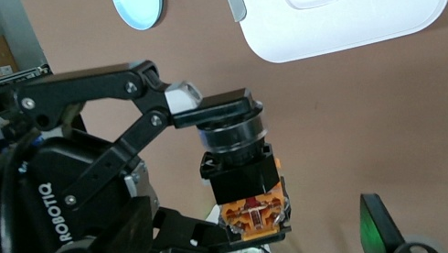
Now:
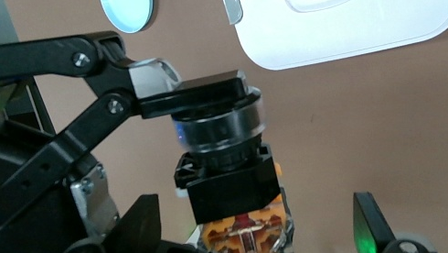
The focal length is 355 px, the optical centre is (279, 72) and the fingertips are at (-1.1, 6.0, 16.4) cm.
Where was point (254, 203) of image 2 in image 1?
[259, 189]
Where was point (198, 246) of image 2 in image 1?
[219, 221]
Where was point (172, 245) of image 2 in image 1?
[197, 221]
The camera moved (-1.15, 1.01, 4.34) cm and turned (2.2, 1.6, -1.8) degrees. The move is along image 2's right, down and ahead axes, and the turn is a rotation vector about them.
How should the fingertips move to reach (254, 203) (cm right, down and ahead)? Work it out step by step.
Same point in image 1: (259, 189)
Lens distortion: small
With the camera's turn undone = (259, 189) rotated by (-2.2, -1.6, 1.8) degrees = (245, 204)
Shift in x = 245 - 254 = -9 px, too small to triangulate
Depth by eye ≈ 13.0 cm
Right of the camera = (x - centre x) · depth / focal length = (254 - 279) · 13.0 / 355 = -0.9 cm
Down from the camera = (y - centre y) · depth / focal length = (203 - 72) · 13.0 / 355 = 4.8 cm
From the fingertips = (right, down, depth) - fingertips = (-0.9, 4.8, 13.0) - (-1.1, 6.0, 16.4) = (0.2, -1.2, -3.4) cm
Would the fingertips close on that exact spot? maybe
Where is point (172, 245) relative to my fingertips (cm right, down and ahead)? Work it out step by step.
Same point in image 1: (197, 221)
Lens distortion: small
With the camera's turn undone = (197, 221) rotated by (-2.2, -1.6, 1.8) degrees = (180, 236)
Shift in y = 236 - 245 = -9 px, too small to triangulate
Depth by eye ≈ 16.4 cm
Right of the camera = (x - centre x) · depth / focal length = (172 - 279) · 16.4 / 355 = -4.9 cm
Down from the camera = (y - centre y) · depth / focal length = (245 - 72) · 16.4 / 355 = 8.0 cm
From the fingertips = (right, down, depth) - fingertips = (-4.9, 8.0, 16.4) - (-1.1, 6.0, 16.4) = (-3.8, 2.0, 0.0) cm
Would the fingertips close on that exact spot? no
